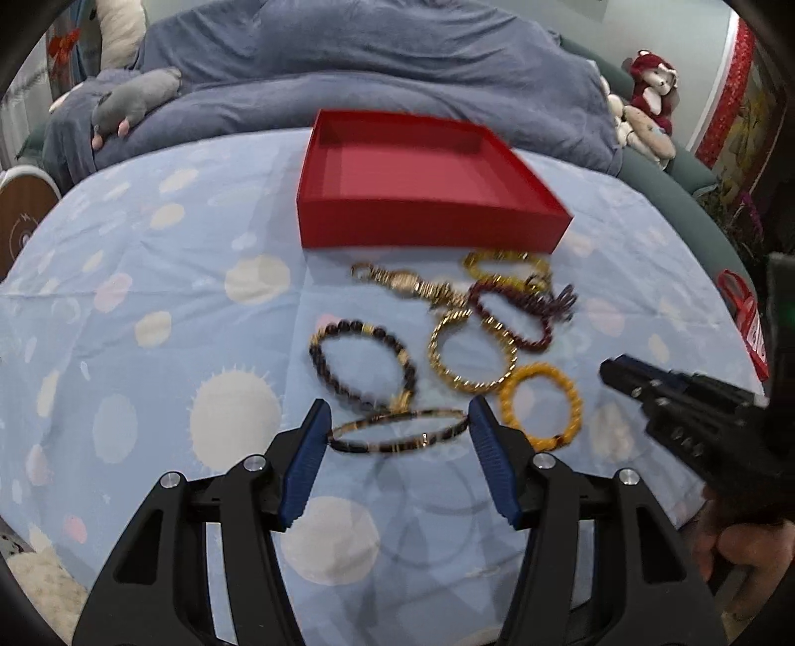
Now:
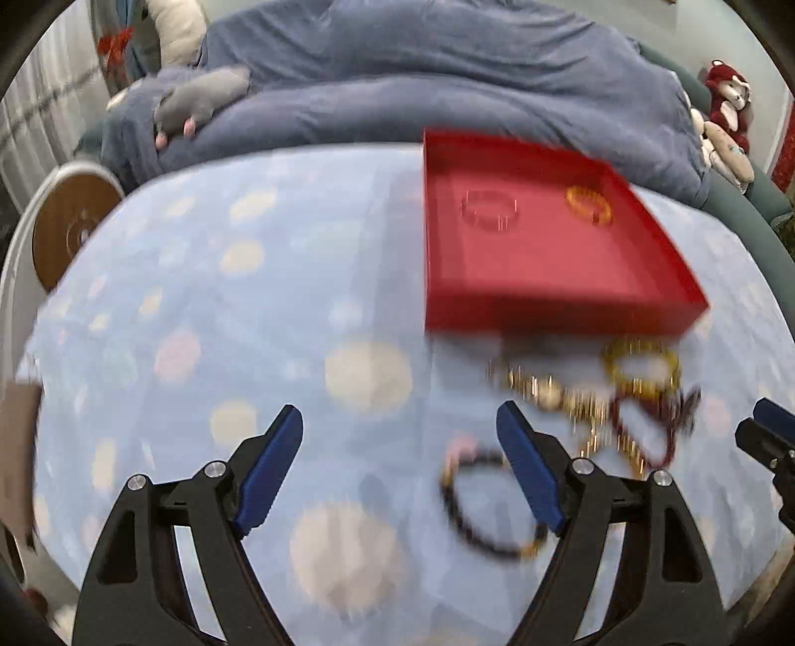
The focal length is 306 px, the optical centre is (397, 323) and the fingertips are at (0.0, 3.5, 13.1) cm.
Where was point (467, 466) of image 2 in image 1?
[333, 334]
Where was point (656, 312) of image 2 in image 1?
[514, 218]
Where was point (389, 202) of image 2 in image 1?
[288, 166]
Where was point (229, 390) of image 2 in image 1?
[151, 306]
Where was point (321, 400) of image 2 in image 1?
[220, 301]
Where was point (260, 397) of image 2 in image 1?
[174, 307]
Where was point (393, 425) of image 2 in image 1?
[274, 311]
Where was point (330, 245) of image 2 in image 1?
[237, 199]
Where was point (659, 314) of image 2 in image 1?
[518, 221]
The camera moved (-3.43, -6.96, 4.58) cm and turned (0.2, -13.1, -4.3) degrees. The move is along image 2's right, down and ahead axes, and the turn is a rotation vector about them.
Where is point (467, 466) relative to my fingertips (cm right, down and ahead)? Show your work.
Same point in image 1: (333, 334)
Lens distortion: too large to triangulate
Depth ≈ 15.1 cm
Right of the camera ≈ 3.8 cm
Down from the camera ≈ 7.8 cm
From the fingertips = (right, down, depth) − fingertips = (3.8, 7.8, 15.1) − (0.0, 3.5, 13.1) = (3.8, 4.3, 2.0) cm
Would closing now pinch that exact spot? no
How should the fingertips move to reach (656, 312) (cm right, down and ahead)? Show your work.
Same point in image 1: (514, 218)
Lens distortion: too large to triangulate
Depth ≈ 16.0 cm
Right of the camera ≈ 18.5 cm
Down from the camera ≈ -0.7 cm
From the fingertips = (right, down, depth) − fingertips = (18.5, -0.7, 16.0) − (0.0, 3.5, 13.1) = (18.5, -4.2, 2.9) cm
Would closing now pinch that exact spot? no
